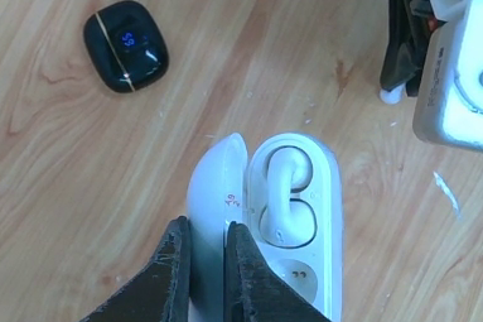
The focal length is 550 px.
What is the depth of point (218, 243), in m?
0.137
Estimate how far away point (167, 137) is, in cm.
34.3
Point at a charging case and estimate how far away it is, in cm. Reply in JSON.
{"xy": [320, 240], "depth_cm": 14.6}
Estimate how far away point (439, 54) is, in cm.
17.8
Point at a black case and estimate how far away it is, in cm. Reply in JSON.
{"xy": [125, 48], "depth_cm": 32.4}
